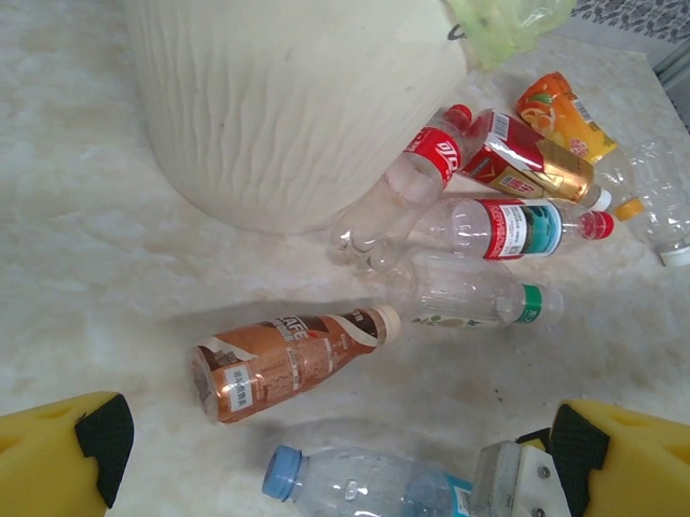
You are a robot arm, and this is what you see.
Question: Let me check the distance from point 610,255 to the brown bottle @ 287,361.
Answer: roughly 17.4 inches

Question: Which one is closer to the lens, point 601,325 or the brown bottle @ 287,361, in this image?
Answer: Going with the brown bottle @ 287,361.

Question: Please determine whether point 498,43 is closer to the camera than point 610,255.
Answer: Yes.

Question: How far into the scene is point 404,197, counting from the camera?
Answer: About 15.8 inches from the camera.

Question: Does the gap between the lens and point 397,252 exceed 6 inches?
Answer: Yes.

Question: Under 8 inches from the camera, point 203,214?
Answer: No.

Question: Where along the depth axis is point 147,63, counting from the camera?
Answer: Roughly 9.8 inches from the viewpoint.

